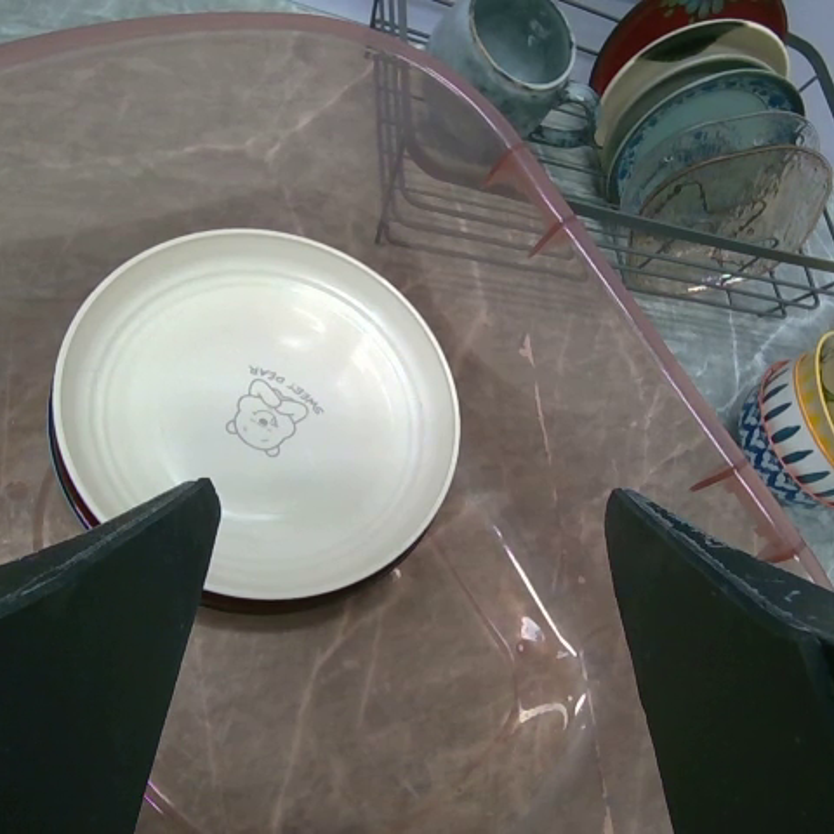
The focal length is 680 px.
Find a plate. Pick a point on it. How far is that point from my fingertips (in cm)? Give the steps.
Where the fingertips would meet: at (408, 502), depth ≈ 14.9 cm
Plate: at (251, 360), depth ≈ 36.4 cm
Forward = object depth - fingertip depth = 36.4 - 14.9 = 21.5 cm
Right of the fingertips ≈ -9.3 cm
Down from the fingertips ≈ -5.0 cm
Total distance = √(forward² + right² + down²) = √(21.5² + (-9.3)² + (-5.0)²) = 24.0 cm
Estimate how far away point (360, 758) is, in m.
0.339
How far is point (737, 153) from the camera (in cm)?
46.6
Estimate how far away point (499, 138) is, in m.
0.318
